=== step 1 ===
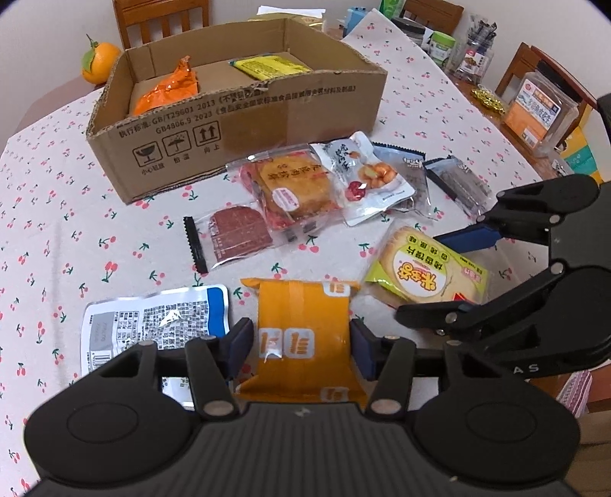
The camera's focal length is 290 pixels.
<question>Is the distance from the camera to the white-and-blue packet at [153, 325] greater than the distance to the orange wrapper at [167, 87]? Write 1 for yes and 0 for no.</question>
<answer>0</answer>
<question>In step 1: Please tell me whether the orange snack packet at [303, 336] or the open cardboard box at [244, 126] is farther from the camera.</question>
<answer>The open cardboard box</answer>
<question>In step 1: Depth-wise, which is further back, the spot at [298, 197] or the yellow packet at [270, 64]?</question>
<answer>The yellow packet at [270, 64]</answer>
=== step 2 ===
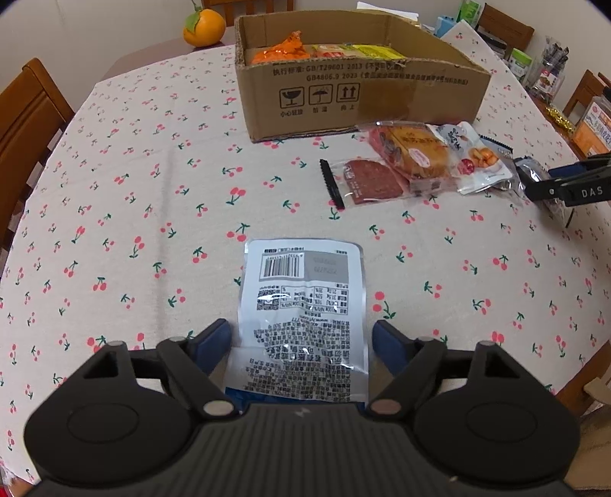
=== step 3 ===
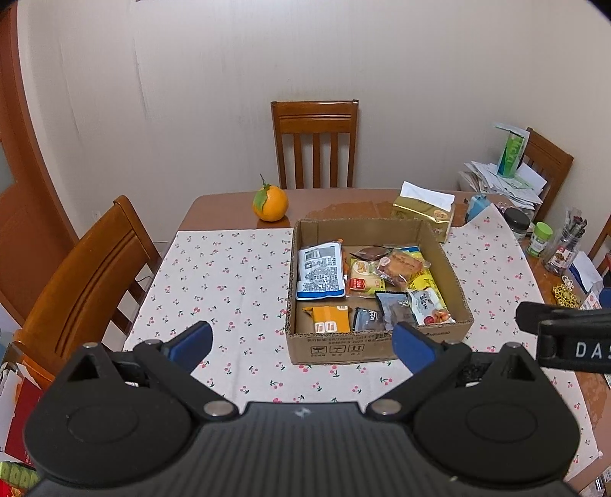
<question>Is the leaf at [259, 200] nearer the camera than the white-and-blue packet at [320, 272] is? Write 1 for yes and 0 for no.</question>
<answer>0</answer>
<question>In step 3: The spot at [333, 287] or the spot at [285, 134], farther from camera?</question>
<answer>The spot at [285, 134]</answer>
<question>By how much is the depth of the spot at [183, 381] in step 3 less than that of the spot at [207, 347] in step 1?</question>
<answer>0.8 inches</answer>
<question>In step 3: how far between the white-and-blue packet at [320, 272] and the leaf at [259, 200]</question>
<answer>~9.7 inches</answer>
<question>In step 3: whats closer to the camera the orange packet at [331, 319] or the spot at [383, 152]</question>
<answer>The orange packet at [331, 319]</answer>
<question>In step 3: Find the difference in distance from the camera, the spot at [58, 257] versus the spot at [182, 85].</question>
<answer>~13.2 inches</answer>
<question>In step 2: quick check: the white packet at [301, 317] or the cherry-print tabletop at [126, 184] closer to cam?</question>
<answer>The white packet</answer>
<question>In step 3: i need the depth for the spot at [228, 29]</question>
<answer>~36.6 inches</answer>
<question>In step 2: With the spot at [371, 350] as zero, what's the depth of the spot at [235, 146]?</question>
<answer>~3.4 inches</answer>
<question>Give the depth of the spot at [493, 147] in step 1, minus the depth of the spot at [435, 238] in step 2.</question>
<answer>4.6 inches</answer>
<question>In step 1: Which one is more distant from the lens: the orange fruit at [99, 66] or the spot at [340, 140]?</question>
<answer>The orange fruit at [99, 66]</answer>
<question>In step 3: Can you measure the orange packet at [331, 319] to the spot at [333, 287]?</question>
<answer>~2.5 inches</answer>
